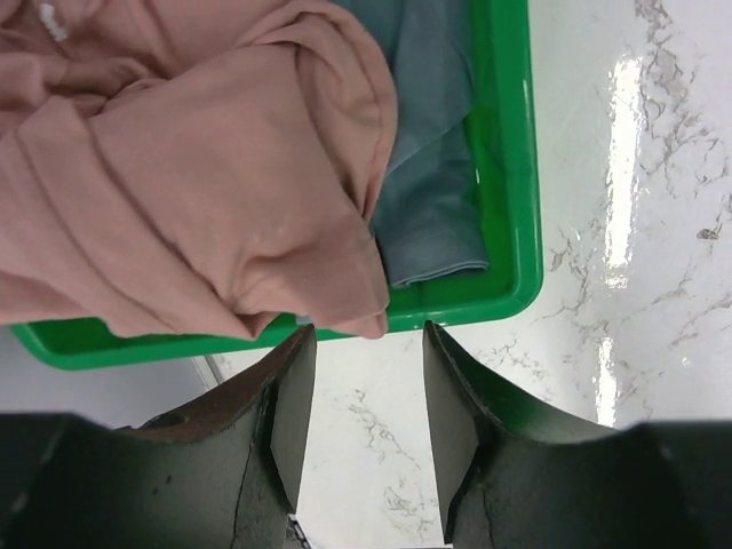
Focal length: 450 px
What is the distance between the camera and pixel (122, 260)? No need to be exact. Its depth is about 16 cm.
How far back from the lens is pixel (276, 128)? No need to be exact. The depth is 16 cm.
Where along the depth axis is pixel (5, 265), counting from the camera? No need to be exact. Close to 17 cm.
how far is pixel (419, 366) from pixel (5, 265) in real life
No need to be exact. It's about 22 cm.
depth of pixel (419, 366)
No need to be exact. Roughly 29 cm from the viewpoint.
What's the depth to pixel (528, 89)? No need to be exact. Maybe 14 cm.
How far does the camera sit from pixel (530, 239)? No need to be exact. That's 17 cm.
